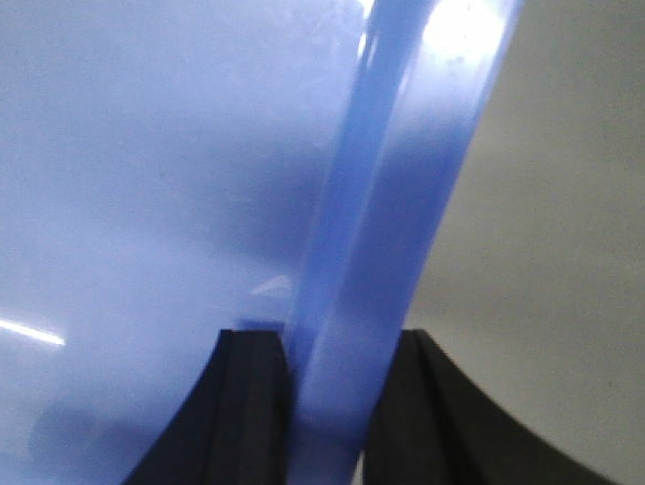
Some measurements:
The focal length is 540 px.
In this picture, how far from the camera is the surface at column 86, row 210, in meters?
It's roughly 0.130m from the lens.
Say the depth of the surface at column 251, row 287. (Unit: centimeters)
13.6cm.
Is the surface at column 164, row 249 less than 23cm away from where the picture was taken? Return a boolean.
True
